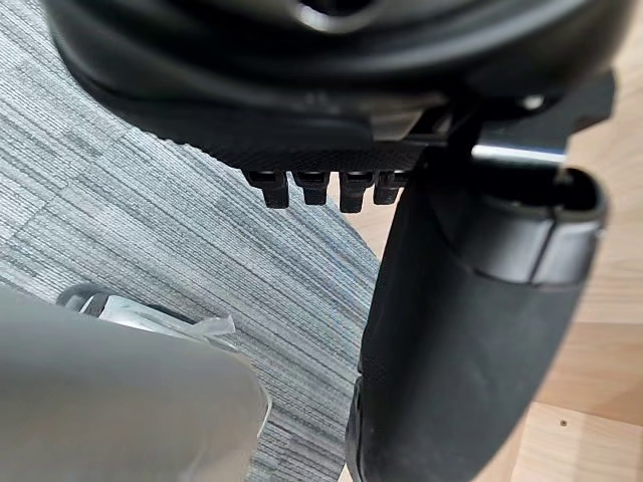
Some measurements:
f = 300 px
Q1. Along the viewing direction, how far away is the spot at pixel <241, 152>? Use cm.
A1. Approximately 6.7 centimeters

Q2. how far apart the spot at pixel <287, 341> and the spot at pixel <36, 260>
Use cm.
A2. Approximately 35.3 centimeters

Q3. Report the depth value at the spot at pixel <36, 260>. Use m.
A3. Approximately 0.369 meters

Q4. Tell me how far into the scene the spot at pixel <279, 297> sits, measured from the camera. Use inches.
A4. Approximately 20.2 inches

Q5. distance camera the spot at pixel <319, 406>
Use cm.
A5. Approximately 52.4 centimeters

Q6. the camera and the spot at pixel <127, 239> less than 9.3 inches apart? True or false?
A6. False

